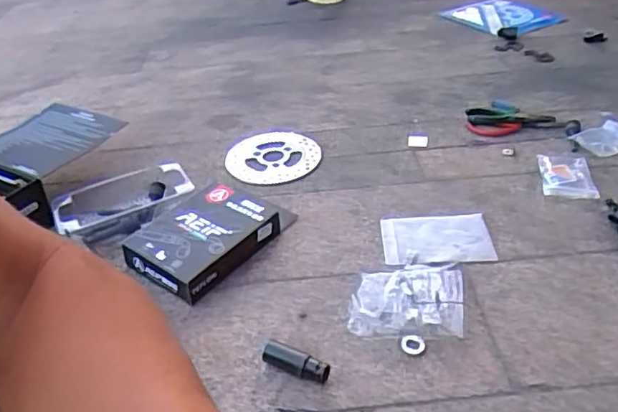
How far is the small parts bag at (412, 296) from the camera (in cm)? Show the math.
Endpoints: (349, 300), (463, 300)
Actual size ~ 14.0 cm
Apparent size = 463 - 349 = 114 px
Focal length ~ 570 px
Depth = focal length * actual size / apparent size = 570 * 14.0 / 114 = 70.0 cm
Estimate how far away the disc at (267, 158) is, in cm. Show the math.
Endpoints: (224, 163), (322, 152)
Actual size ~ 18.0 cm
Apparent size = sqrt((322 - 224)**2 + (163 - 152)**2) = 99 px
Depth = focal length * actual size / apparent size = 570 * 18.0 / 99 = 103.6 cm
